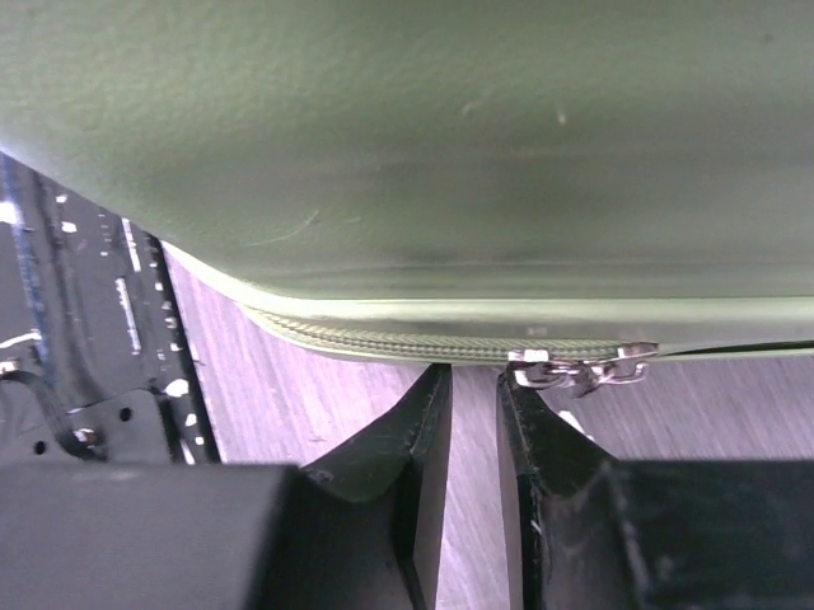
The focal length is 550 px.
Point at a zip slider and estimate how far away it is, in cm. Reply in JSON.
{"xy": [541, 374], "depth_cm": 11.8}
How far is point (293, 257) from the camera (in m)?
0.08
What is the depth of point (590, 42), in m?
0.04
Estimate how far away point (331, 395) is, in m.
0.24
